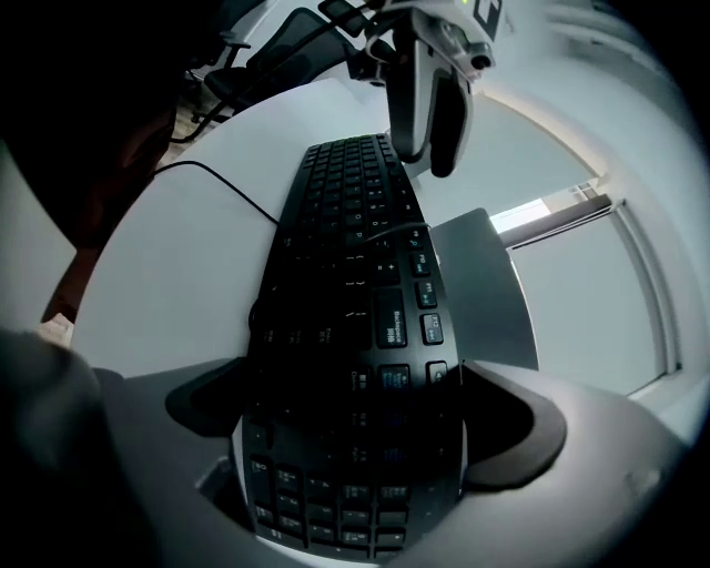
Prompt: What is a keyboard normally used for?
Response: Typing on a computer.

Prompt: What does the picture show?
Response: A wide-angle wrist view shows a gripper around a black keyboard over a white table, with another gripper and a dark office chair beyond.

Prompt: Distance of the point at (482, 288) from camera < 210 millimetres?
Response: No.

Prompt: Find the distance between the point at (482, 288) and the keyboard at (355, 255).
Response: 428 millimetres.

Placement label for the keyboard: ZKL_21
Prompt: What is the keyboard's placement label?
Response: The keyboard's placement label is ZKL_21.

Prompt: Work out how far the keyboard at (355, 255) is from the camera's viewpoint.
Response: 116 millimetres.

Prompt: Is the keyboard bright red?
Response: No, the keyboard is black.

